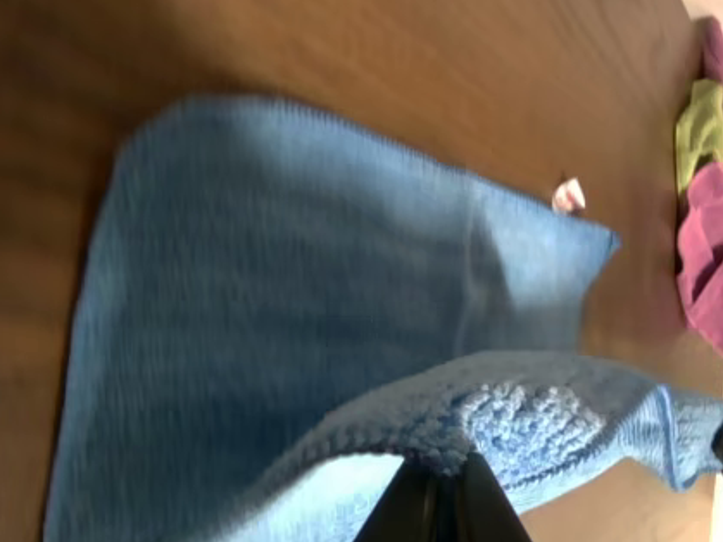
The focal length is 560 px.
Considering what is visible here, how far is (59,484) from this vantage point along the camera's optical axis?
13.7 cm

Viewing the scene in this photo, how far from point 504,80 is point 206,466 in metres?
0.218

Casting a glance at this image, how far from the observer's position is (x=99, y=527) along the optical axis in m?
0.144

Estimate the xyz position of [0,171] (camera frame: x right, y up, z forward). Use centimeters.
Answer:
(-7.3, 2.0, 12.7)

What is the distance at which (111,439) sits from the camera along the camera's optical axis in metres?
0.144

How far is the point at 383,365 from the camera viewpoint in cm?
21.2

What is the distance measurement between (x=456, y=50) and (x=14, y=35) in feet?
0.548

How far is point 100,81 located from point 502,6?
7.94 inches

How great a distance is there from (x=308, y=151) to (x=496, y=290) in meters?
0.133

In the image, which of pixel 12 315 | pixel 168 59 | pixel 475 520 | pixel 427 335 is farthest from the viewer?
pixel 427 335

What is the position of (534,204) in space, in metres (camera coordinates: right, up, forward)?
(0.091, 0.035, 0.288)

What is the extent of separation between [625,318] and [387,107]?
1.052 feet

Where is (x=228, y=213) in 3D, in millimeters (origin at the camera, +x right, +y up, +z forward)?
(-36, 16, 163)

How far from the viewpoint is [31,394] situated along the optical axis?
13.3 cm

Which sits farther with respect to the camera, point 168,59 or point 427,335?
point 427,335

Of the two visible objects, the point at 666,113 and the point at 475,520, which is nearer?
the point at 475,520

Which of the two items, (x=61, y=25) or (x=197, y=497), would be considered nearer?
(x=61, y=25)

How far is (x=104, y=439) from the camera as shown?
5.65 inches

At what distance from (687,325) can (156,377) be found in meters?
0.625

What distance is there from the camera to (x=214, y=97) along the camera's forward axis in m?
0.160

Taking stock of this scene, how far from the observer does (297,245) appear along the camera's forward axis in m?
0.182

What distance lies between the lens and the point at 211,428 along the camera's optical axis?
0.535 ft

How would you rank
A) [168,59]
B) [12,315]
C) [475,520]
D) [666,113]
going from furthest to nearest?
[666,113], [168,59], [12,315], [475,520]
